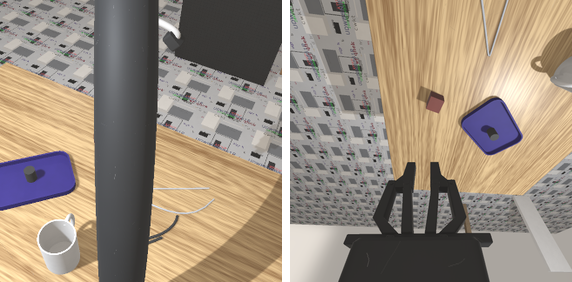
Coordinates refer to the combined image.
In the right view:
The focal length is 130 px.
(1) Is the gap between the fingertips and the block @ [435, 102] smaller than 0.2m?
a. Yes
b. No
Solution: b.
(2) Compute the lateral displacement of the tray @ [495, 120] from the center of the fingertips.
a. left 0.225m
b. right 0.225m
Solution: b.
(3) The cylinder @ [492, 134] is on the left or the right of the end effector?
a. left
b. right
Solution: b.
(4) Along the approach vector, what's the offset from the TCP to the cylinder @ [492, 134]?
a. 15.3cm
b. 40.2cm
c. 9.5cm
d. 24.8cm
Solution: d.
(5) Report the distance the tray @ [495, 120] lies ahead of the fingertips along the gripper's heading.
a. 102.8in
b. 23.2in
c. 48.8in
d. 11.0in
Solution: d.
